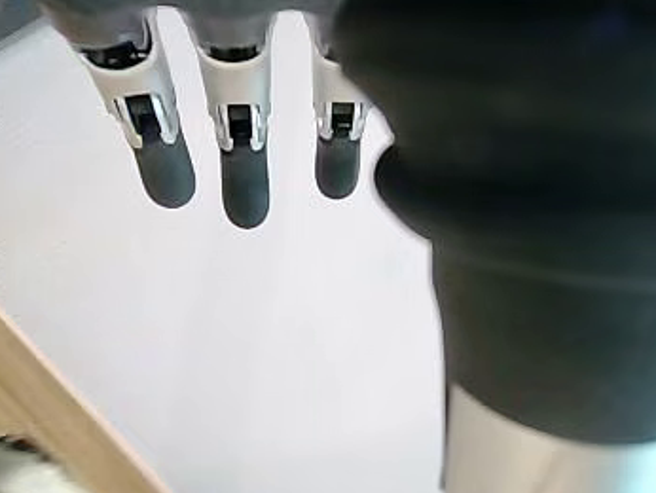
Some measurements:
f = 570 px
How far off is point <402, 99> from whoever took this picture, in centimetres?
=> Maybe 5.6 cm.
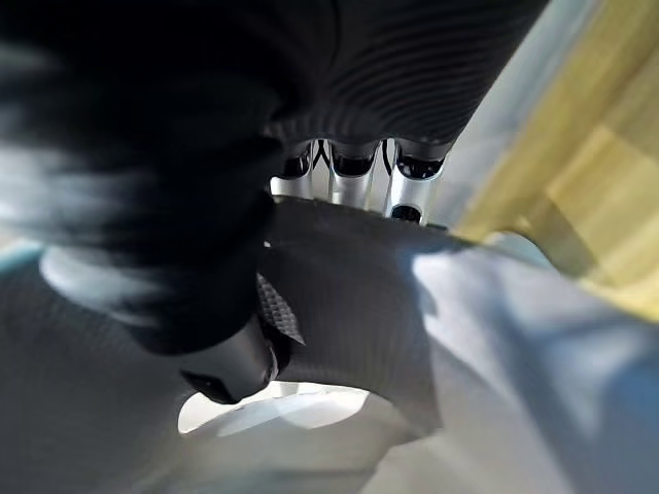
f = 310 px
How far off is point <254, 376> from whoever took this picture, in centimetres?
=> Maybe 7.9 cm.
